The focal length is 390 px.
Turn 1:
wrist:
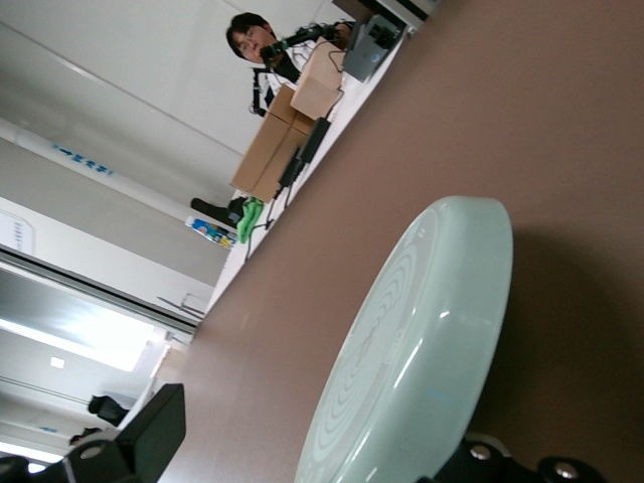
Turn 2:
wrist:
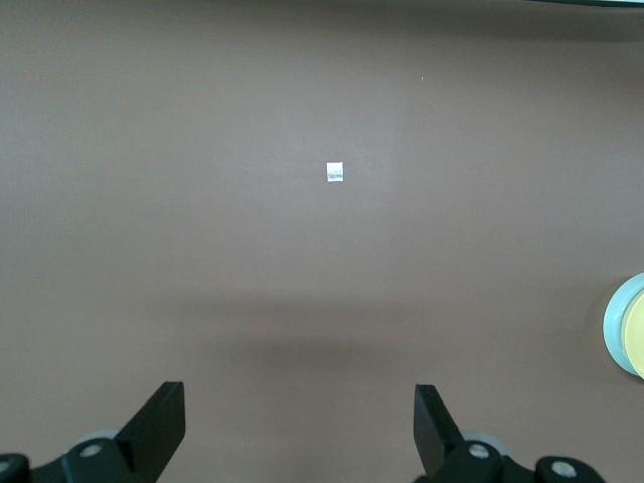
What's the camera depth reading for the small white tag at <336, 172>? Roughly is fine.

About 602 millimetres

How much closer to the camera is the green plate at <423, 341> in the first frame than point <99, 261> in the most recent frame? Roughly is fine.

492 millimetres

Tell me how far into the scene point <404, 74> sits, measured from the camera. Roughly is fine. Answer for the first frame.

About 522 millimetres

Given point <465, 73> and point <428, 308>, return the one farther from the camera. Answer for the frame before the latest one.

Point <465, 73>

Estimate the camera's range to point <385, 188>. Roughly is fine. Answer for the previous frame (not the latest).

About 405 millimetres

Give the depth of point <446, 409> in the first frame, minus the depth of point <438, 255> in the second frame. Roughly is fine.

-507 millimetres

